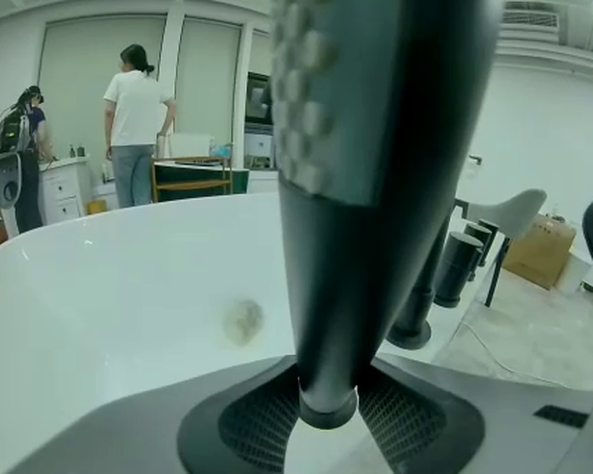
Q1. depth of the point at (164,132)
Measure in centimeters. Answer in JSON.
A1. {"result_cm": 149.1}

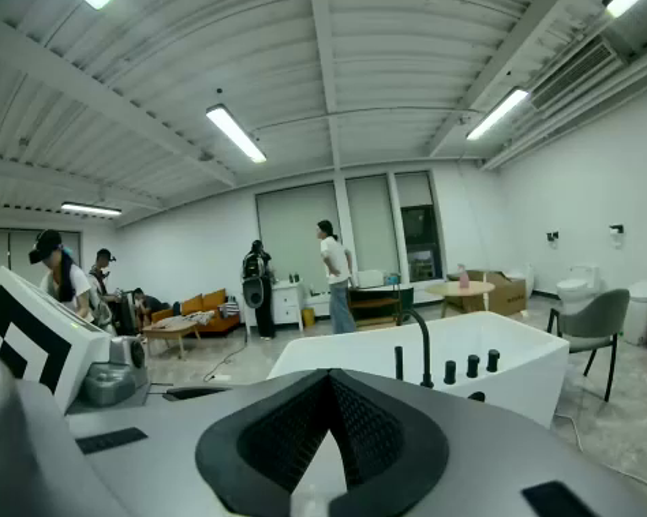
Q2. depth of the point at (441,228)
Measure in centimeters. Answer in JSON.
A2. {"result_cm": 328.4}

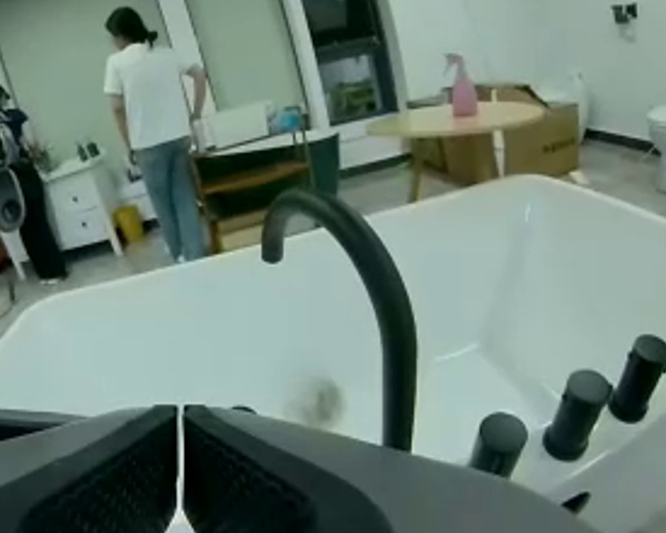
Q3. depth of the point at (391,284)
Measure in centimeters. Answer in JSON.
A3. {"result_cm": 24.4}

